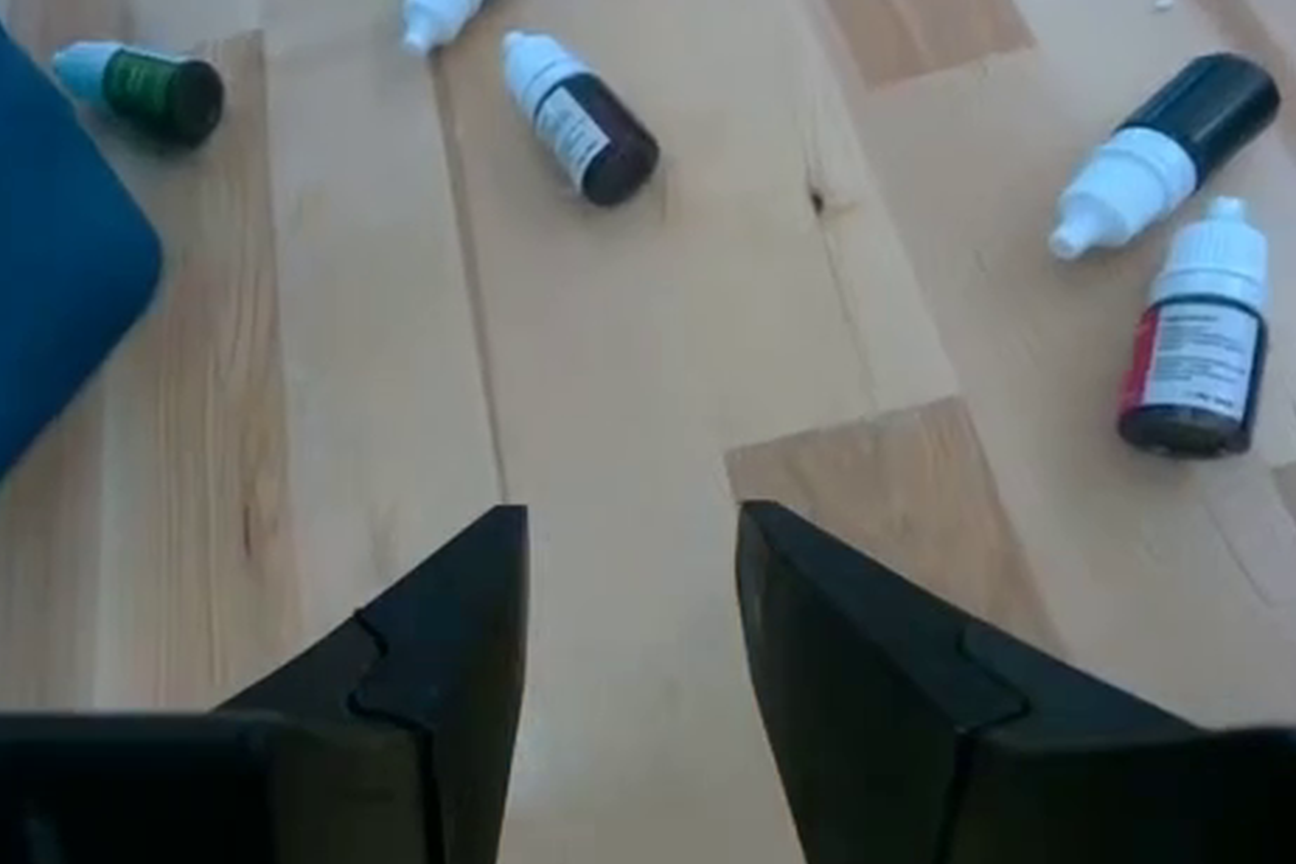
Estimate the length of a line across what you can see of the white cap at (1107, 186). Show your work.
True size ≈ 1.5 cm
Opposite edges: (1088, 163), (1141, 229)
Size in pixels = sqrt((1141 - 1088)^2 + (229 - 163)^2) = 85 px
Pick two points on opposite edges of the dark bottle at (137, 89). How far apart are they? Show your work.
True size ≈ 1.8 cm
Opposite edges: (131, 123), (145, 51)
Size in pixels = sqrt((145 - 131)^2 + (123 - 51)^2) = 73 px
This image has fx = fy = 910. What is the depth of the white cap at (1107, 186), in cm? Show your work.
Depth = focal length * true size / size in pixels = 910 * 1.5 / 85 = 16.1 cm
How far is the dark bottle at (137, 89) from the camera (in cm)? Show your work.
Depth = focal length * true size / size in pixels = 910 * 1.8 / 73 = 22.4 cm
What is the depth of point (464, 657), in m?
0.068
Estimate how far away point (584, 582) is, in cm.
17.0
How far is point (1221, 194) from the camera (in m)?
0.176
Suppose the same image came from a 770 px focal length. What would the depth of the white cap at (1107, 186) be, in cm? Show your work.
Depth = focal length * true size / size in pixels = 770 * 1.5 / 85 = 13.6 cm
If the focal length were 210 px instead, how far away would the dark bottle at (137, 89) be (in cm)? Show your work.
Depth = focal length * true size / size in pixels = 210 * 1.8 / 73 = 5.2 cm
